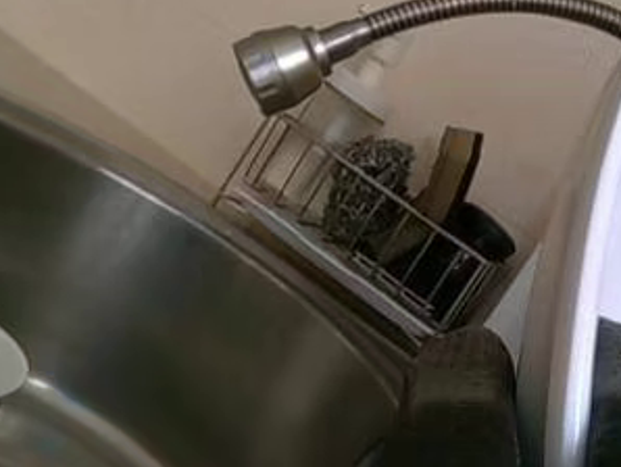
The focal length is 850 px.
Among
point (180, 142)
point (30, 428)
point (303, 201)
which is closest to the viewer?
point (30, 428)

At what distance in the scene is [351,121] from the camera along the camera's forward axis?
663 millimetres

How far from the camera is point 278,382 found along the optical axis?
0.562m

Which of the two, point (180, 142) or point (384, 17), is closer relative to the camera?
point (384, 17)

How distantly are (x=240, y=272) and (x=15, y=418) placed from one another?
0.547 ft

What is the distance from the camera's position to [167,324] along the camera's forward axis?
23.52 inches

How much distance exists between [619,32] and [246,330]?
1.007 feet

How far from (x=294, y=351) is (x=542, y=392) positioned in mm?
499

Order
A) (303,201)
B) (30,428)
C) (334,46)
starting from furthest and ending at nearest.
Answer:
(303,201) → (30,428) → (334,46)

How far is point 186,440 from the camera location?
577mm

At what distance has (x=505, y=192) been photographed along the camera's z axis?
641 mm

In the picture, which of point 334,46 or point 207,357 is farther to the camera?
point 207,357

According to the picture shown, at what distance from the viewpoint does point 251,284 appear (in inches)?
23.30

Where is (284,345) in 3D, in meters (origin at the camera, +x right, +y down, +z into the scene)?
(-0.016, 0.075, 0.571)

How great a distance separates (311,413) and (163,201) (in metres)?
0.187

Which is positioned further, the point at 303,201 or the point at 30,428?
the point at 303,201

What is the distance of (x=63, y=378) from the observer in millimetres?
589

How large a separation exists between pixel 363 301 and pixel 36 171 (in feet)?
0.760

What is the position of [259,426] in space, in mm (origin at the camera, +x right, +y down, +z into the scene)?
(-33, 127, 557)

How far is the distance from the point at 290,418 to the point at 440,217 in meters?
0.170

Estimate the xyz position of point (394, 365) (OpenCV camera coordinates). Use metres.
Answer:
(0.055, 0.086, 0.546)

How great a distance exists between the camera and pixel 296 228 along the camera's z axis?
2.051ft

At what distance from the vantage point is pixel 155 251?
1.985 feet
